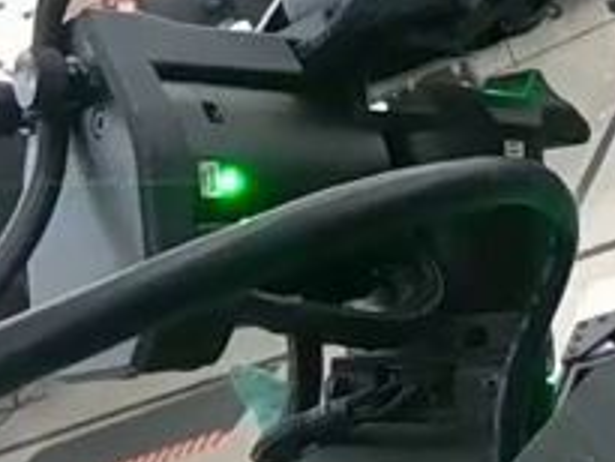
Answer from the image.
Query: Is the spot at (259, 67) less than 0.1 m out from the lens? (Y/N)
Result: N.
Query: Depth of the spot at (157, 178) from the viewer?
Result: It's 0.199 m away.
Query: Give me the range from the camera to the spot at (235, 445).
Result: It's about 3.455 m away.
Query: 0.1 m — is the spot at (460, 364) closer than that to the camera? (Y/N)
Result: N.
